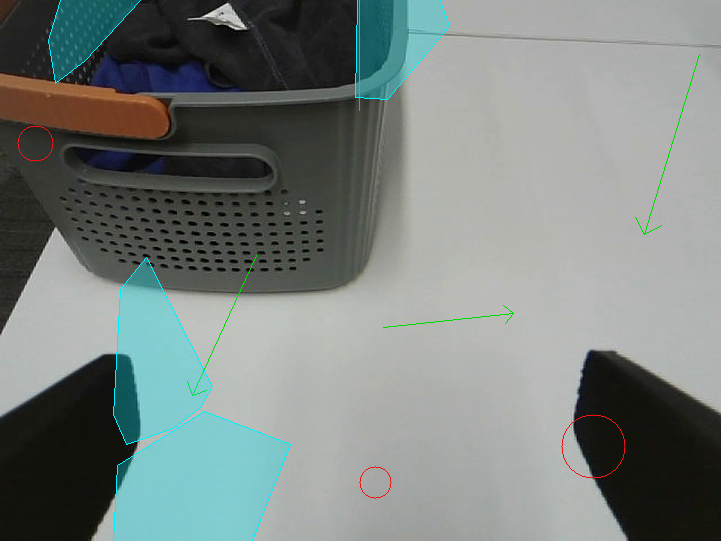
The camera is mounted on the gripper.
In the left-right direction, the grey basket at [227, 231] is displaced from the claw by 3 inches left.
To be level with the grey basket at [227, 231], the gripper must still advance 10 inches.
